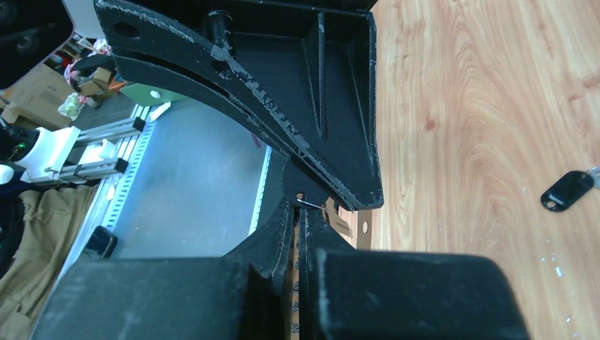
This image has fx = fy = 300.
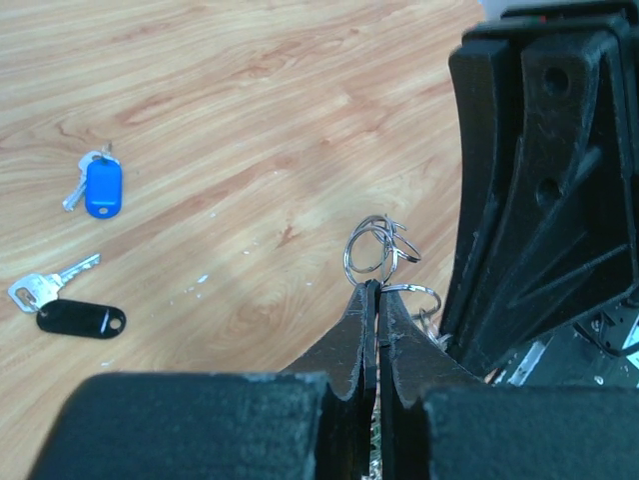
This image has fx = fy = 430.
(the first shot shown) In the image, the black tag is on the right.
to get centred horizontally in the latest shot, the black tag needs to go right.
